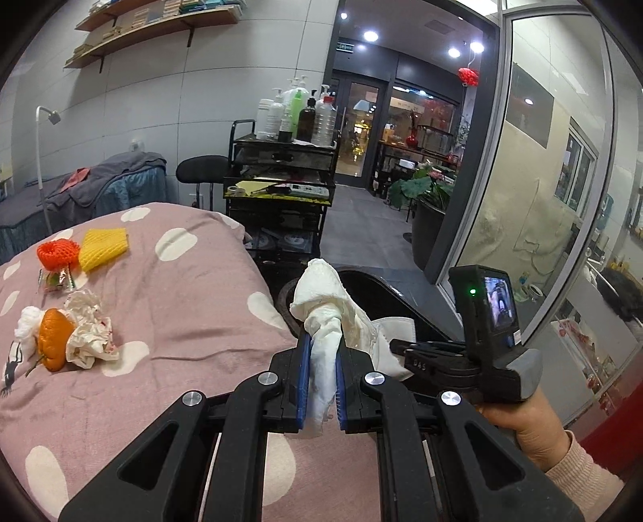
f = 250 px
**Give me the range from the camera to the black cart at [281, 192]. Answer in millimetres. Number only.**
652

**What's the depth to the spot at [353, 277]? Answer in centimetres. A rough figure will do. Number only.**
45

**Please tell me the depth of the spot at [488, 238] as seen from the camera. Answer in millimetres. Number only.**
1427

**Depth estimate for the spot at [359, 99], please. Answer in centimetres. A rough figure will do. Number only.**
346

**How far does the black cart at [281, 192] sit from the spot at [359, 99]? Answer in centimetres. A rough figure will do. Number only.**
396

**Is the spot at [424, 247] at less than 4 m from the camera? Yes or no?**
Yes

